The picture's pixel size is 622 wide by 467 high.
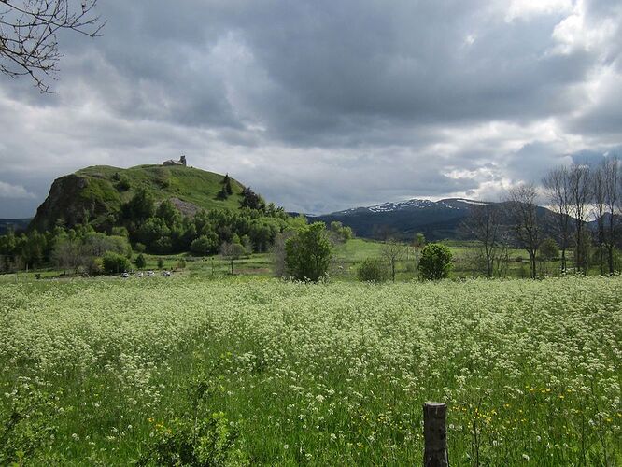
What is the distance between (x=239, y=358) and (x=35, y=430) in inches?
227

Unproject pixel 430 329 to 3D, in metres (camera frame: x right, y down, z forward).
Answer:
(4.09, 3.29, 13.95)

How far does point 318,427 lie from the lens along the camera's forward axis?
24.2ft

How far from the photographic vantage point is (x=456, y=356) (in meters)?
12.0

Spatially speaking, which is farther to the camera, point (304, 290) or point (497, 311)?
point (304, 290)

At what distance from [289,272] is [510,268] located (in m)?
49.0

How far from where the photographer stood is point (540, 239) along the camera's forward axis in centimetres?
6047

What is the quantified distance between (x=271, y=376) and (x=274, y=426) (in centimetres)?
269

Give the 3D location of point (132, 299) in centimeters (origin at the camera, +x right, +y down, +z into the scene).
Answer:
(-1160, 427, 2636)

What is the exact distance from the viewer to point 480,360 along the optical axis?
1070 centimetres

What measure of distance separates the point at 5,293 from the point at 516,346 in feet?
118

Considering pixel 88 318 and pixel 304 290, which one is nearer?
pixel 88 318

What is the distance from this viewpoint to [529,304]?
1825 cm

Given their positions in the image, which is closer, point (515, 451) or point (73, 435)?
point (515, 451)

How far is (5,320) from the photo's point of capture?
19.5 m

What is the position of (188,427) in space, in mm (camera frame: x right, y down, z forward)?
(-1336, 2109, 4422)

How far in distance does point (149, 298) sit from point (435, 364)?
2021 centimetres

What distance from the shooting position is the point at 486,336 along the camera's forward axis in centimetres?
1355

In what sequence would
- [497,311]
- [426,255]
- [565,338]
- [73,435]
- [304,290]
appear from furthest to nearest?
1. [426,255]
2. [304,290]
3. [497,311]
4. [565,338]
5. [73,435]

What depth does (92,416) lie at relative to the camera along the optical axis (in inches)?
349

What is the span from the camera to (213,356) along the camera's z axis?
12.9 m

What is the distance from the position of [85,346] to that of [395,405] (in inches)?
408

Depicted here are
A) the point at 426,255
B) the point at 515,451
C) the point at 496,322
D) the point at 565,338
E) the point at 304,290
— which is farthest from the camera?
the point at 426,255
